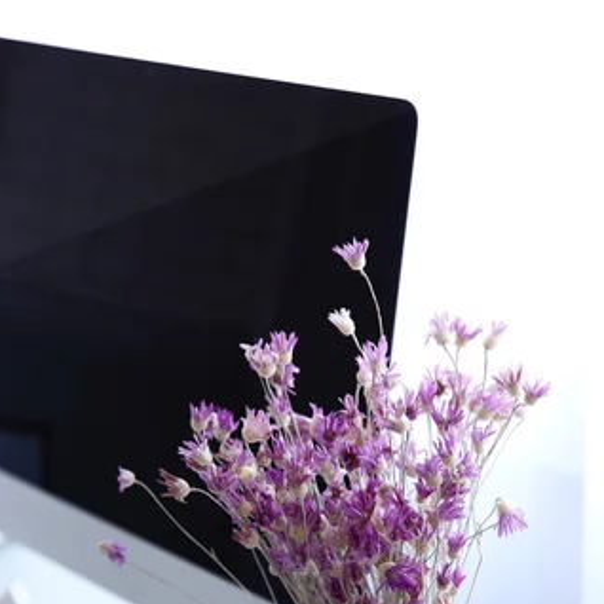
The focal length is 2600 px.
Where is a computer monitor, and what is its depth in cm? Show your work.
Pixel: (147, 297)
Opposite edges: (90, 576), (192, 69)
Apparent span = sqrt((192 - 90)**2 + (576 - 69)**2) = 517 px
Actual span ~ 38.6 cm
Distance = focal length * actual span / apparent span = 2600 * 38.6 / 517 = 194.1 cm
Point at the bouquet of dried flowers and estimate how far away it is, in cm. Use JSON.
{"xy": [363, 498], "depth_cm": 161.1}
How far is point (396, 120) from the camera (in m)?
1.709
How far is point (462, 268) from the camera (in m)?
2.089
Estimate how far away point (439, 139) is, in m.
2.067
